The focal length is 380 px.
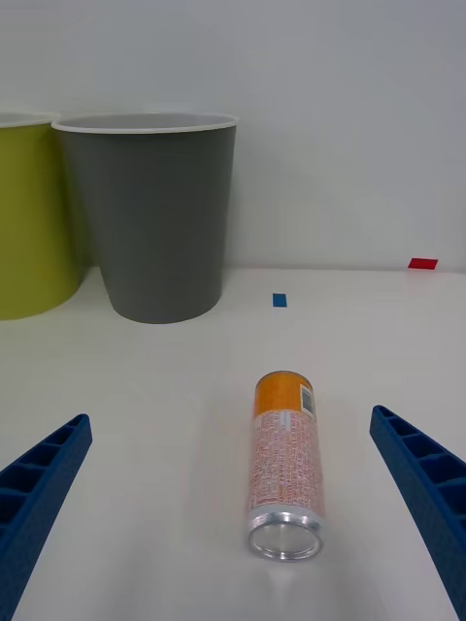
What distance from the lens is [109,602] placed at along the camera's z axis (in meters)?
0.230

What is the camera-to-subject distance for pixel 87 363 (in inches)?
16.55

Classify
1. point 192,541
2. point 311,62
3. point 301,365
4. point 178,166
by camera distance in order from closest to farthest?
point 192,541
point 178,166
point 301,365
point 311,62

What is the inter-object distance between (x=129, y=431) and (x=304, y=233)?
406 mm

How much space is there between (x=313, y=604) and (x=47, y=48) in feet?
2.098

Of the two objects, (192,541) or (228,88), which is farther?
(228,88)

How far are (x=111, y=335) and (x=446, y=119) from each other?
52.2 cm

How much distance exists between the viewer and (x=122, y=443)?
1.081 feet

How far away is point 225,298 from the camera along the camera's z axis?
0.546 m

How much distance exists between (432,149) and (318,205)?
169 millimetres

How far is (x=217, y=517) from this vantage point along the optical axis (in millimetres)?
275

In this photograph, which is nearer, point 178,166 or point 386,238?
point 178,166

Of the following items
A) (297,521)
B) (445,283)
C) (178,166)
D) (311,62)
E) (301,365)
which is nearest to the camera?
(297,521)

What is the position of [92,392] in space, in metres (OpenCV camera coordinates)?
(-0.137, 0.079, 0.382)

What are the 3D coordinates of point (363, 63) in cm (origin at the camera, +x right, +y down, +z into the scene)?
(16.9, -31.5, 47.4)

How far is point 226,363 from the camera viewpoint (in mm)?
424

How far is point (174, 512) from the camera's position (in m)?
0.278

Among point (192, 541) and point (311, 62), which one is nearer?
point (192, 541)

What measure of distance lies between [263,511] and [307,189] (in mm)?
461

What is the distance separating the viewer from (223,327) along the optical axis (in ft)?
1.584

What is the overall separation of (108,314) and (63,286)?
81 millimetres

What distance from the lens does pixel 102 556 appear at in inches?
9.90

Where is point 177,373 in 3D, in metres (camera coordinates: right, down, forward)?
(-0.055, 0.064, 0.409)
